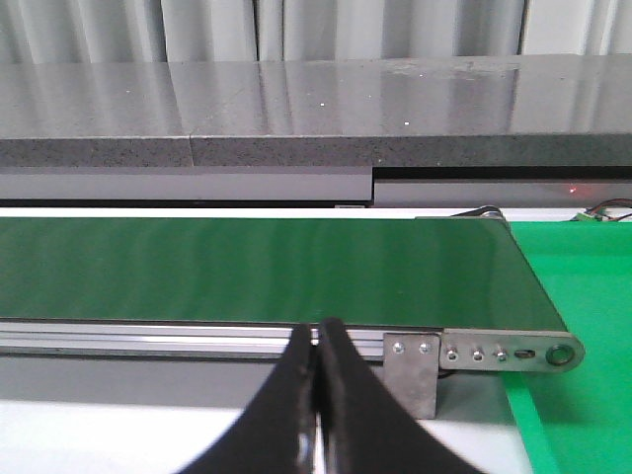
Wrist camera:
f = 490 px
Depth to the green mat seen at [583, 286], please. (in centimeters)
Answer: roughly 44.3 centimeters
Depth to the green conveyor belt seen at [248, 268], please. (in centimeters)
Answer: roughly 36.2 centimeters
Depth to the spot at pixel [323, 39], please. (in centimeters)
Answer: roughly 116.9 centimeters
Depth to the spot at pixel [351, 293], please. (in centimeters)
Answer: roughly 32.8 centimeters
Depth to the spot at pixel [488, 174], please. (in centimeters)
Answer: roughly 59.7 centimeters
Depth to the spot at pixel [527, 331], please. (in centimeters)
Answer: roughly 28.6 centimeters
